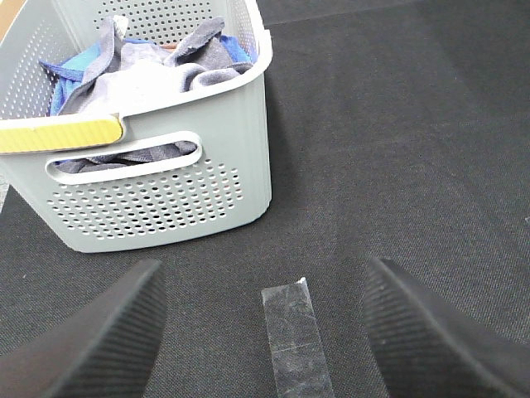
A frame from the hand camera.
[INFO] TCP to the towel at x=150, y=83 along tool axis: 332 mm
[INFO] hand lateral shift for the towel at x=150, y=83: 112 mm to the left
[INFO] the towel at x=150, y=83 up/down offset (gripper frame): 16 mm up
